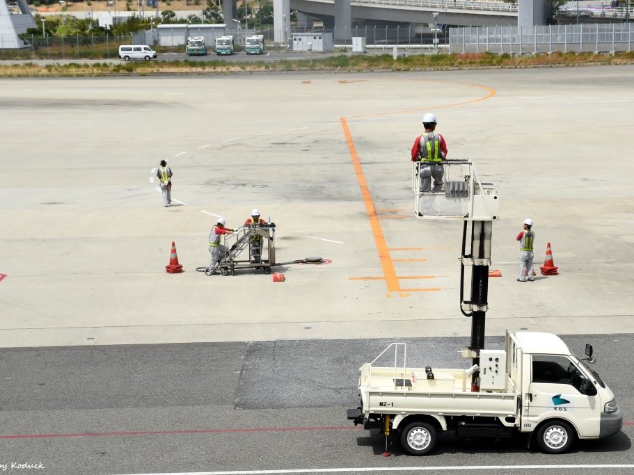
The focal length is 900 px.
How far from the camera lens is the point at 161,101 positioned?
60500mm

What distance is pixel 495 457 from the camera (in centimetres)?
1316

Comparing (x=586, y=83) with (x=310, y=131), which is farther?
(x=586, y=83)

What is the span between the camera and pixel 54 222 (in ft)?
97.1

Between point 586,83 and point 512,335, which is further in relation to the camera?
point 586,83

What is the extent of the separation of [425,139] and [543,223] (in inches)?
531

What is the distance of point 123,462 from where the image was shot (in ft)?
43.4

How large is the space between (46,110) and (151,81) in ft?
64.0

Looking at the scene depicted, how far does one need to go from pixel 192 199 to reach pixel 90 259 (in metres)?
7.66

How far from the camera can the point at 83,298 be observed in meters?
22.0

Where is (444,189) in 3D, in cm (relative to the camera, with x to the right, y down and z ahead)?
(200, -75, 1410)

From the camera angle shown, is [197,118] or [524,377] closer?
[524,377]

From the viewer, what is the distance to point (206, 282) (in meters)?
23.1

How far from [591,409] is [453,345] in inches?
204

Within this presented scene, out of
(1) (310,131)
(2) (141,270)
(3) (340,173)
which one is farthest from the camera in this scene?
(1) (310,131)

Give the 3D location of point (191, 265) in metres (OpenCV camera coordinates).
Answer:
(-3.44, 0.76, 24.52)

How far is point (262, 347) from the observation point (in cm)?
1823

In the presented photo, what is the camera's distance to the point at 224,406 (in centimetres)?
1524

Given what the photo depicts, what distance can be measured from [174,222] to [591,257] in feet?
43.2

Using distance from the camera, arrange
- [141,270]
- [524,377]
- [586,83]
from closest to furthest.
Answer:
[524,377]
[141,270]
[586,83]

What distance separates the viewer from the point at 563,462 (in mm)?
12925

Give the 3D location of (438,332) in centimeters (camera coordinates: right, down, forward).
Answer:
(257, 201, 1905)

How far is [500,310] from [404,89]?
44.6 metres
